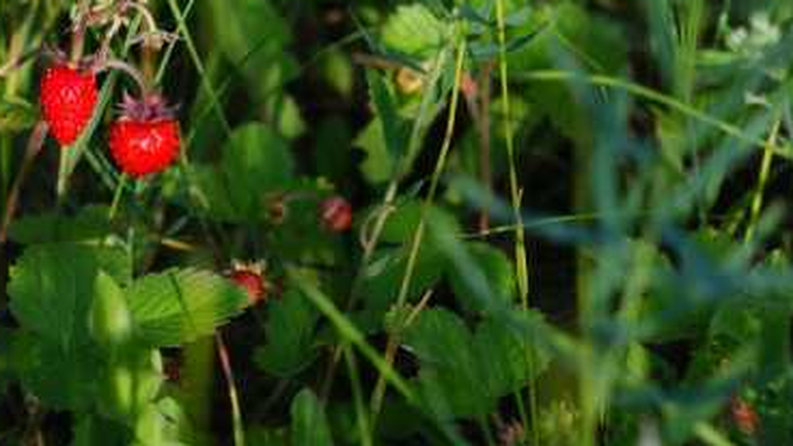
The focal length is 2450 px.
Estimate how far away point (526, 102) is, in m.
0.533
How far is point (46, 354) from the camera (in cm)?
43.9
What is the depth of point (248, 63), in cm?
54.3
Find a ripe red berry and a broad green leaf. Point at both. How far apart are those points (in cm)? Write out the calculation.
Ripe red berry: pixel (67, 100), depth ≈ 43.9 cm
Broad green leaf: pixel (182, 304), depth ≈ 44.2 cm
Offset in the image plane ≈ 4.2 cm
Depth offset = 44.2 − 43.9 = 0.3 cm
Straight-line distance = √(offset in the image plane² + depth offset²) = √(4.2² + 0.3²) = 4.2 cm
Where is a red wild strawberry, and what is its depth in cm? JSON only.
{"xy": [145, 136], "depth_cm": 44.7}
